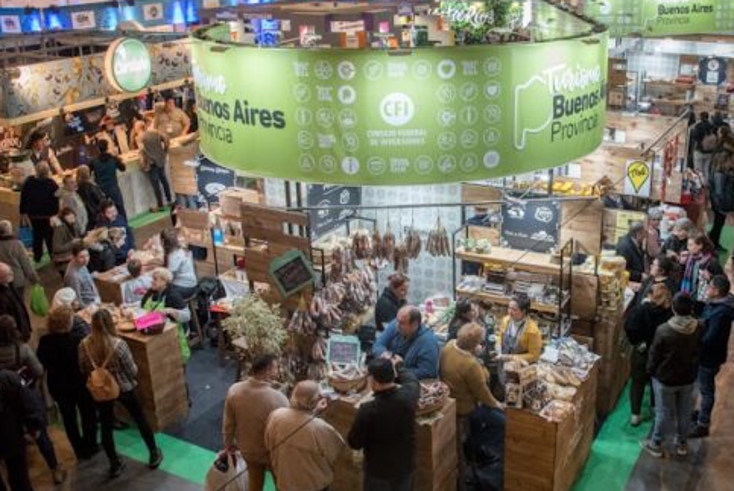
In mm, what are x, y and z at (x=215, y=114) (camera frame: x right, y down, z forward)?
(-932, -808, 5244)

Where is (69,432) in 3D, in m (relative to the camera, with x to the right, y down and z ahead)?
(-2.36, 1.49, 6.84)

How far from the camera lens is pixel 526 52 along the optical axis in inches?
183

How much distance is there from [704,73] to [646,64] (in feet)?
6.21

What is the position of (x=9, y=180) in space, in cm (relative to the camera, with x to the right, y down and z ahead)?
(-483, -89, 1178)

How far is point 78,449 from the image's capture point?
6868 mm

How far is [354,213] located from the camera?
7792 millimetres

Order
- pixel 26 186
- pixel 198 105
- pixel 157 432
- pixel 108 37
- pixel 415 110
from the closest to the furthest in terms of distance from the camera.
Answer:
pixel 415 110 < pixel 198 105 < pixel 157 432 < pixel 26 186 < pixel 108 37

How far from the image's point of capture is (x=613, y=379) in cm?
719

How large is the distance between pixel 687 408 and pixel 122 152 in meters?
10.4

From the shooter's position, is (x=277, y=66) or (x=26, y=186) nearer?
(x=277, y=66)

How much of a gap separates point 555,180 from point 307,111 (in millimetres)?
5755

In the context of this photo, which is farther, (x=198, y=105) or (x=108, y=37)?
(x=108, y=37)

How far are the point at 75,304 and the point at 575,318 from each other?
4.41m

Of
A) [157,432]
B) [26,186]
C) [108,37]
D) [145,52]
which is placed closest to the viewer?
[157,432]

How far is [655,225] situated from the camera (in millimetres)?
8377

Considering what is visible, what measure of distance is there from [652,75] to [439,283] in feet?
33.4

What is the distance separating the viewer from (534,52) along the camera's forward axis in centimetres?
468

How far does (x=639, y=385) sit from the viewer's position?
6831mm

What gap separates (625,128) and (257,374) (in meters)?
7.38

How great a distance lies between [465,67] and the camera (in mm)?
4585

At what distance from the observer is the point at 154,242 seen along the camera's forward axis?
9197 mm
